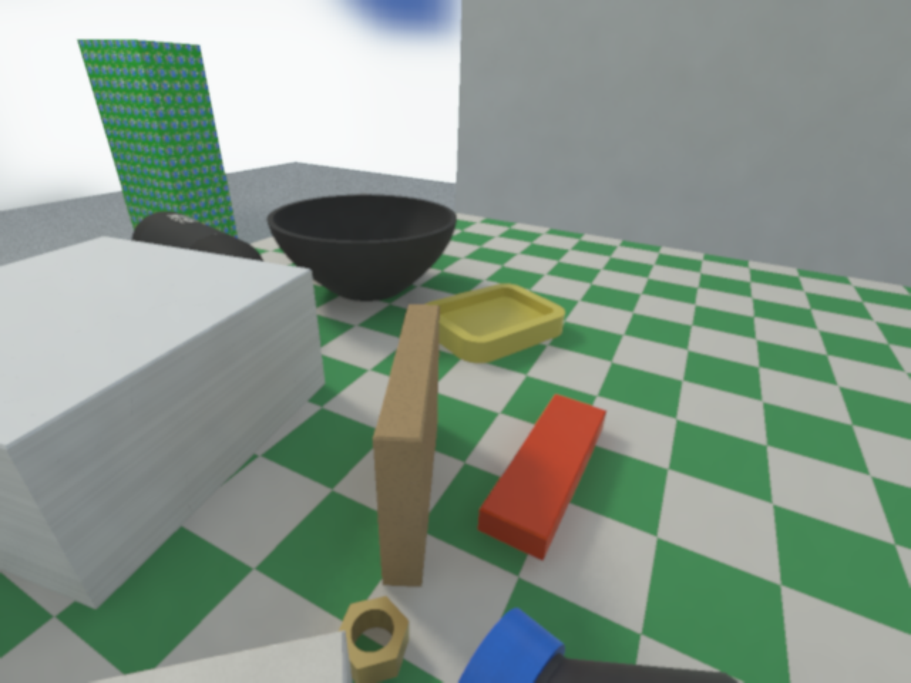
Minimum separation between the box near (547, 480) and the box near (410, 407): 2.0 cm
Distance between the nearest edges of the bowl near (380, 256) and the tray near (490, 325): 2.5 cm
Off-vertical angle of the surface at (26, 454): 0 deg
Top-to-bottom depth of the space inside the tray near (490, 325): 0.8 cm
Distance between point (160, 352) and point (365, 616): 11.1 cm
